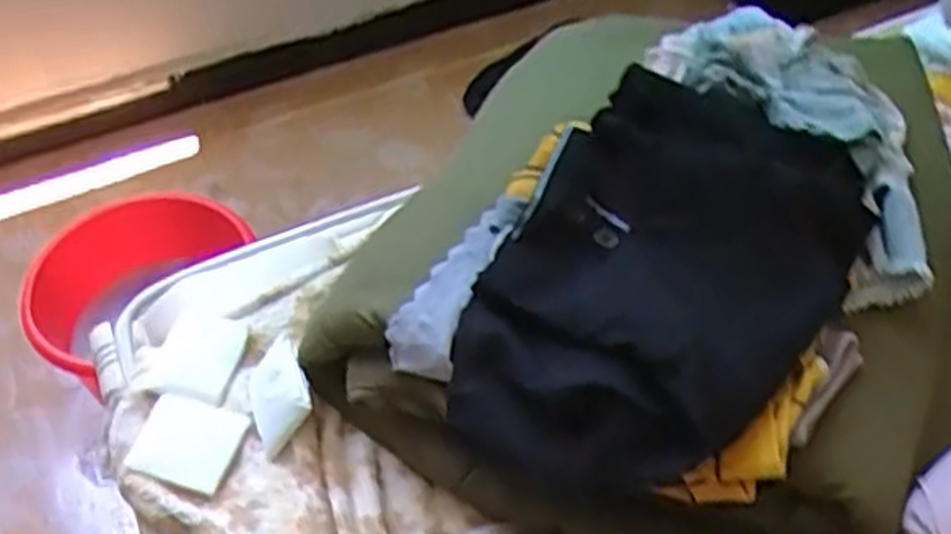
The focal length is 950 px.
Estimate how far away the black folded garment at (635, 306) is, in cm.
69.1
